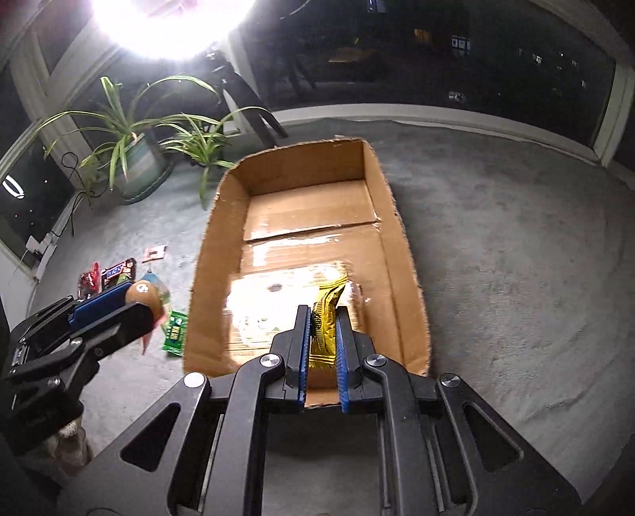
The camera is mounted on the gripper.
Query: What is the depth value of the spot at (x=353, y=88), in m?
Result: about 0.387 m
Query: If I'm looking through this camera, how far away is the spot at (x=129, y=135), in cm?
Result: about 30.3 cm
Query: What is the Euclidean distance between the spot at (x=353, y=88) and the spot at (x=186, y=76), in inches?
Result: about 11.7 in
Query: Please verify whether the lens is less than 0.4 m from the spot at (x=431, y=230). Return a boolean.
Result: true
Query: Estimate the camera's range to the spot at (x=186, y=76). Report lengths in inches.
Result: about 9.9 in
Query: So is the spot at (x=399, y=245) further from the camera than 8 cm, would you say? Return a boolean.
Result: true
